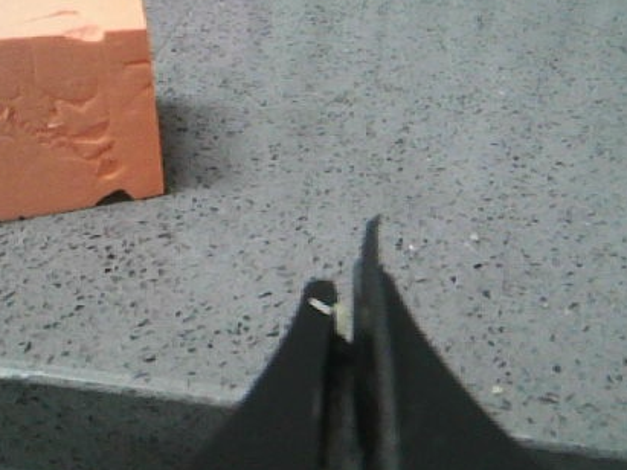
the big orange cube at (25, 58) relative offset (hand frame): Left by 89 millimetres, then up by 16 millimetres, then forward by 101 millimetres.
